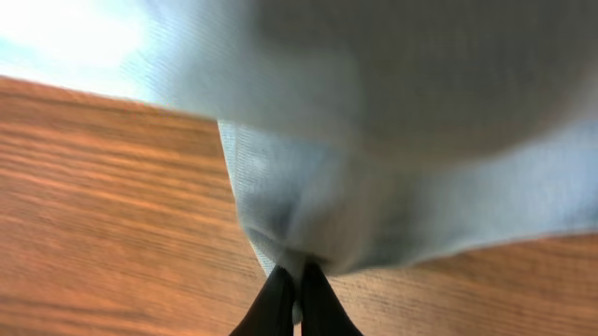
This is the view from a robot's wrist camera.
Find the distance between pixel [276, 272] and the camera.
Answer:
about 3.2 inches
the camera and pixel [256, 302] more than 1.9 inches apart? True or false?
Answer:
true
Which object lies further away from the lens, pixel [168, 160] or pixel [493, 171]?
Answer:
pixel [168, 160]
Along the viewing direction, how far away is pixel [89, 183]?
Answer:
about 4.3 inches
